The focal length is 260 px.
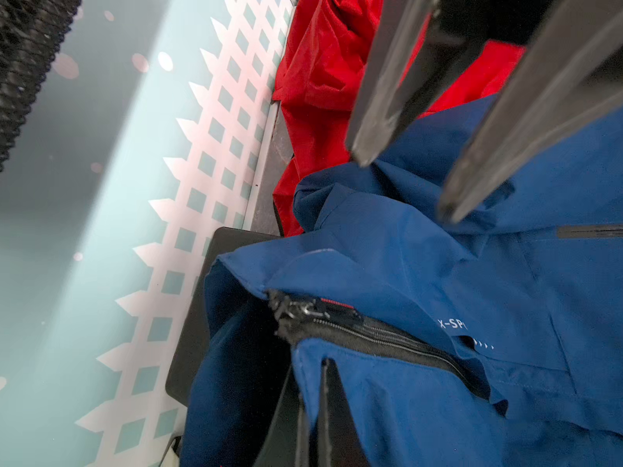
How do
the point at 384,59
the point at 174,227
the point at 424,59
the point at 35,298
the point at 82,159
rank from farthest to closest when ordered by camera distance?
the point at 174,227, the point at 82,159, the point at 35,298, the point at 424,59, the point at 384,59

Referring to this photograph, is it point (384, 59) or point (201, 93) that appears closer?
point (384, 59)

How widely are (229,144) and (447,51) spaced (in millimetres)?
428

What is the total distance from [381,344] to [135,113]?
37.5cm

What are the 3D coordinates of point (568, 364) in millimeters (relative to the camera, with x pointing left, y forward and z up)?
(-230, 235, -110)

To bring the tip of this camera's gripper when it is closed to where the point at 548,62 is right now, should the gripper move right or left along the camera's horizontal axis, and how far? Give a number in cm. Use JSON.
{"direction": "right", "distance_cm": 4.5}

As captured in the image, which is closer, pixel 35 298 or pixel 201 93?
pixel 35 298

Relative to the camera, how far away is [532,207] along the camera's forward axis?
0.789ft

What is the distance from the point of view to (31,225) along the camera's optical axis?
0.813 ft

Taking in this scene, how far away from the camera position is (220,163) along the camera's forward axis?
1.466 ft

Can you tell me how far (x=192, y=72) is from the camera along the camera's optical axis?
39.1cm

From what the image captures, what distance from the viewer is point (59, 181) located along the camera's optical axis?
0.264 metres

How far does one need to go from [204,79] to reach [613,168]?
511 mm

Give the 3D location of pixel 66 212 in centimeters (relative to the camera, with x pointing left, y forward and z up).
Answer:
(25.3, 26.9, 2.1)

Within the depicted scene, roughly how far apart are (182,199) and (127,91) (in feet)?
0.457

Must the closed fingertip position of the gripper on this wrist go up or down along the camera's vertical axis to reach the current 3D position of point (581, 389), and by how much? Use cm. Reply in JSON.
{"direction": "down", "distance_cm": 7.8}

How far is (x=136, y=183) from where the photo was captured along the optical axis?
0.329 m

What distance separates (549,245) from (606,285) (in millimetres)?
52

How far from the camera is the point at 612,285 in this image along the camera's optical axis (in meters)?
0.241

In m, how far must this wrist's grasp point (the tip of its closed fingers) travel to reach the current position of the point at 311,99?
0.269

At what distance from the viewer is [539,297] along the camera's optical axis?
0.852 ft

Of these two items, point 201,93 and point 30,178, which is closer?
point 30,178

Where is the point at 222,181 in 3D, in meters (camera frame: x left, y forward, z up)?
(0.155, 0.455, 0.085)

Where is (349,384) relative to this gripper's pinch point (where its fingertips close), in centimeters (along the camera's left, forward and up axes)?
(-1.5, 1.2, -1.0)

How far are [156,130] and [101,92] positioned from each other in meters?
0.067

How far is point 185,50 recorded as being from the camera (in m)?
0.379

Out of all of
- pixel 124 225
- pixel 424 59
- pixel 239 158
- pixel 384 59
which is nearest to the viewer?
pixel 384 59
